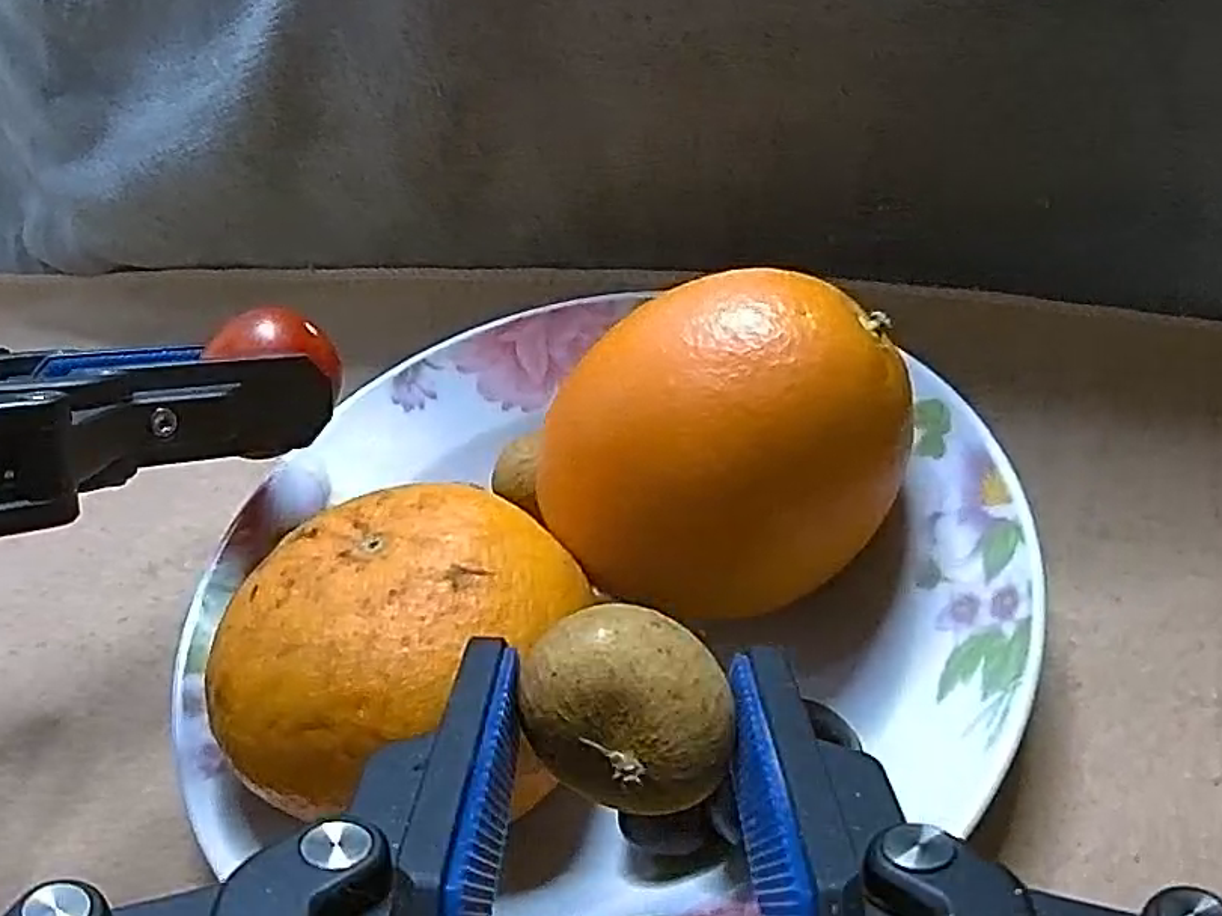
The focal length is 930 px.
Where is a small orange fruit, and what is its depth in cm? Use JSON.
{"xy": [727, 440], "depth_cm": 15.5}
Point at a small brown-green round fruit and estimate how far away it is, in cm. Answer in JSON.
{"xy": [626, 705], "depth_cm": 10.6}
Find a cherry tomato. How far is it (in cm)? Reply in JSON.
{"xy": [267, 330], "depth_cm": 18.4}
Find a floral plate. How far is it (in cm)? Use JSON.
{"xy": [919, 644], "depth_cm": 16.4}
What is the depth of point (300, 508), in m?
0.22
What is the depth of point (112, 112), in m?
0.29
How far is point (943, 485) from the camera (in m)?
0.18
